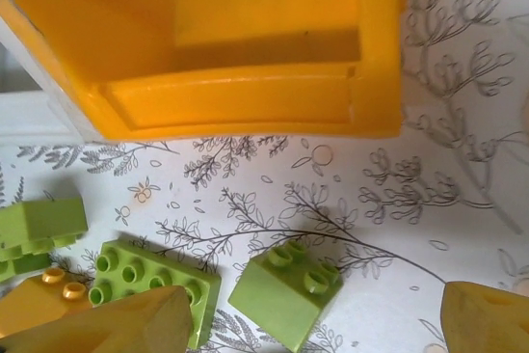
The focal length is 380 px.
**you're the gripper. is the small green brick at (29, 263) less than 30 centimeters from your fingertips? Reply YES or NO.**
YES

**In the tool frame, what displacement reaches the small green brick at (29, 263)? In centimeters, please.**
The gripper should go 14.9 centimeters to the left, 6.2 centimeters down and 8.6 centimeters forward.

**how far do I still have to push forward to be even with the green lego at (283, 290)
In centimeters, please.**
Approximately 3.0 centimeters.

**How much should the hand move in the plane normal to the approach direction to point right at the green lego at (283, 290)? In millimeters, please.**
In the tool frame, pointing the fingers straight at the green lego at (283, 290) calls for a shift of 11 millimeters to the left and 26 millimeters down.

